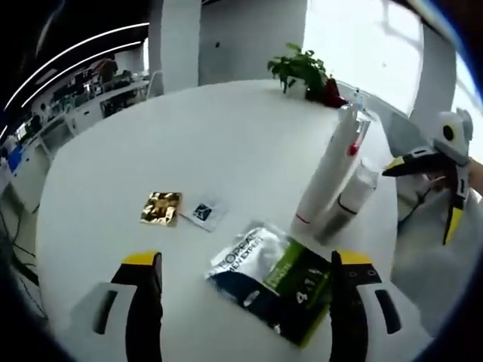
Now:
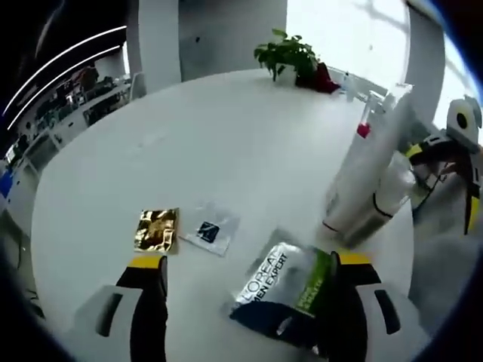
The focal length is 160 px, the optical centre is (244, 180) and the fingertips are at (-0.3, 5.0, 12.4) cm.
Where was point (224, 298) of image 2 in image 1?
[205, 264]
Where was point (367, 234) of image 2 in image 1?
[336, 228]
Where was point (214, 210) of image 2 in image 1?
[210, 196]
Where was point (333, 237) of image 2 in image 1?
[306, 228]
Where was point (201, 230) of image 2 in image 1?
[197, 210]
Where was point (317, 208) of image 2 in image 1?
[295, 203]
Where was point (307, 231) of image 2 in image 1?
[283, 221]
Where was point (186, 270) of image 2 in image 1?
[180, 239]
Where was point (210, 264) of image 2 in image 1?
[200, 237]
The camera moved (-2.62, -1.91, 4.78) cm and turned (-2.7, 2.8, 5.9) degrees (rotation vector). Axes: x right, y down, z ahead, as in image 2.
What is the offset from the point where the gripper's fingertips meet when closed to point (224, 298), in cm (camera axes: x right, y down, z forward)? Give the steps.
In image 1: (205, 264)
Lens distortion: too large to triangulate
Estimated depth ~ 13.1 cm
Right of the camera ~ -2.1 cm
Down from the camera ~ 12.0 cm
From the fingertips = (right, down, depth) - fingertips = (-2.1, 12.0, 13.1) - (-0.3, 5.0, 12.4) = (-1.8, 7.0, 0.7) cm
Between the fingers? no
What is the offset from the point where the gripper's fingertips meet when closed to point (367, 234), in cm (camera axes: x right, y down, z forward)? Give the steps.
In image 1: (336, 228)
Lens distortion: too large to triangulate
Estimated depth ~ 13.1 cm
Right of the camera ~ 13.5 cm
Down from the camera ~ 5.9 cm
From the fingertips = (right, down, depth) - fingertips = (13.5, 5.9, 13.1) - (-0.3, 5.0, 12.4) = (13.8, 0.9, 0.7) cm
Between the fingers? no
